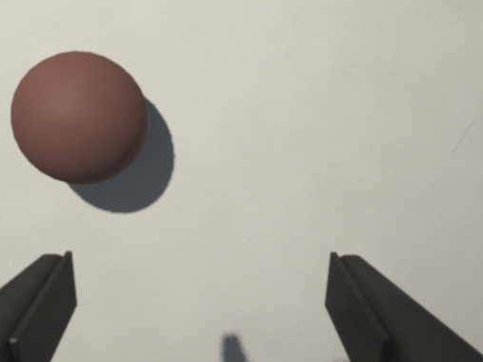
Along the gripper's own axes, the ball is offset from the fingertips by 5.3 cm left, 2.3 cm up and 9.1 cm forward.
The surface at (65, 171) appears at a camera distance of 19.3 cm.
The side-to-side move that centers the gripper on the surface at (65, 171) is 6.3 cm left.
